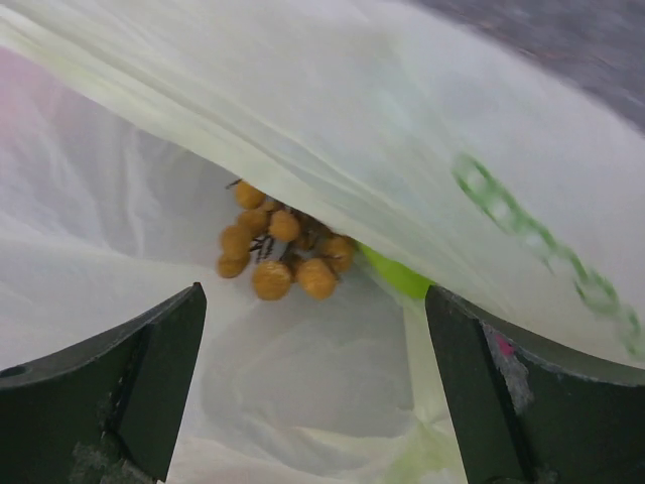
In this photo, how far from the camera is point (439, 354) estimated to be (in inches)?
5.33

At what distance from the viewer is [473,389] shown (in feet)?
0.348

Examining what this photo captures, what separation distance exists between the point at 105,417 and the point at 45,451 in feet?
0.055

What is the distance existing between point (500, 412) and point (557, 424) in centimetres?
2.3

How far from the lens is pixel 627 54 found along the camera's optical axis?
299 mm

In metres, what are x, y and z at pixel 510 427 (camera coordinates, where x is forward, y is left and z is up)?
(0.086, -0.042, -0.040)

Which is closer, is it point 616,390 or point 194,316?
point 616,390

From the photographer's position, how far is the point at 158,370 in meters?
0.107

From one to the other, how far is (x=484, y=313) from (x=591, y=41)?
30.6cm

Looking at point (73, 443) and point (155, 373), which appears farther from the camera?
point (155, 373)

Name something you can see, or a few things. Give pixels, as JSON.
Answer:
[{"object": "green fruit", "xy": [395, 274]}, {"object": "bag", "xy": [333, 101]}]

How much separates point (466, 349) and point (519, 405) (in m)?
0.029

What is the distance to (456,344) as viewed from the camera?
0.119 metres

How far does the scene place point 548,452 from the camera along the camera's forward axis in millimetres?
72

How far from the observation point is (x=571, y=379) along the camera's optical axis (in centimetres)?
6.6

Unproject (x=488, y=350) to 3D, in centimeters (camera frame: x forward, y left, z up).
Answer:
(9.6, -4.1, -2.6)

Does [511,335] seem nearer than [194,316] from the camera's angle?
Yes

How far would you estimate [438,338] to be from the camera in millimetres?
136
